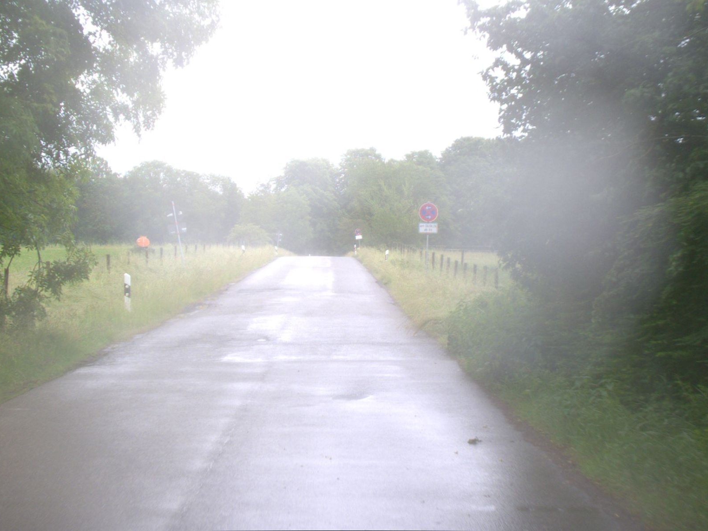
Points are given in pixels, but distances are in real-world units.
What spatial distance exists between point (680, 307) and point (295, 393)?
16.5ft

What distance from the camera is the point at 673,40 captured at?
13559mm

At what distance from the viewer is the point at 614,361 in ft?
43.8

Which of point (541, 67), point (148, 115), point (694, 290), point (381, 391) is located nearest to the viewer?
point (694, 290)

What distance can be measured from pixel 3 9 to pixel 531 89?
7.33m

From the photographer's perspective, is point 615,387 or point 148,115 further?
point 148,115

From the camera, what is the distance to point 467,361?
66.5 ft

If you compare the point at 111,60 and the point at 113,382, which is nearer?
the point at 113,382

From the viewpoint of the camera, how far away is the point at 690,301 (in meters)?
11.6

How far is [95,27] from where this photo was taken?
1768cm

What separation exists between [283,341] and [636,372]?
12316mm

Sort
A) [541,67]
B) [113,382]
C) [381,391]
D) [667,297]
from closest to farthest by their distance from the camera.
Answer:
[667,297], [541,67], [381,391], [113,382]

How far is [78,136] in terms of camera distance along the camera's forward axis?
19.8 m

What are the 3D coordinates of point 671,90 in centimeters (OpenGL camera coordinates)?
(292, 160, -1400)

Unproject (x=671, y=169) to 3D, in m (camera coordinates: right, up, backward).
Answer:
(2.89, 0.87, -13.83)

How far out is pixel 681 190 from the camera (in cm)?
1337

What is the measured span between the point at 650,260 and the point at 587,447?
3.80 metres

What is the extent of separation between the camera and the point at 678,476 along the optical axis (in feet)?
31.0

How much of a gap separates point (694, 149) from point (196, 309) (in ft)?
68.9

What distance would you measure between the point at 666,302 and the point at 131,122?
391 inches

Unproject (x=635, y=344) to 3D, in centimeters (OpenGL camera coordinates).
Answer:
(230, -64, -1244)

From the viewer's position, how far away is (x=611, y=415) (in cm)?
1097

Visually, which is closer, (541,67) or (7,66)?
(541,67)
